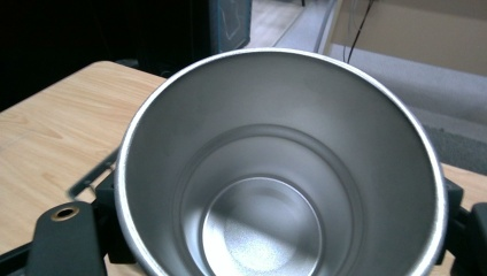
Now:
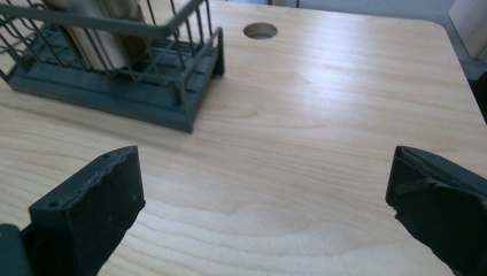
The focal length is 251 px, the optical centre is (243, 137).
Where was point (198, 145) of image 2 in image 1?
out of view
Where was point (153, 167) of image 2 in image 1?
out of view
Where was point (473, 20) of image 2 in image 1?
out of view
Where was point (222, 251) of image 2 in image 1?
out of view
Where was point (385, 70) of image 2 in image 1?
out of view
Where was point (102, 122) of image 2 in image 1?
out of view
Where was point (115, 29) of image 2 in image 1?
out of view
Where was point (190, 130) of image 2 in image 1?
out of view
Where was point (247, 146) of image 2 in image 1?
out of view
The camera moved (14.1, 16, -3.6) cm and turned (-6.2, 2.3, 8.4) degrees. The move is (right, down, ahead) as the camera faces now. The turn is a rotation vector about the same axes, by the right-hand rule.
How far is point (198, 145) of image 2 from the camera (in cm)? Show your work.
Match in image 1: out of view, so can't triangulate
Depth ≈ 23.0 cm
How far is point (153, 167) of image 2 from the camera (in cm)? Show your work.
Match in image 1: out of view, so can't triangulate
Depth ≈ 21.7 cm
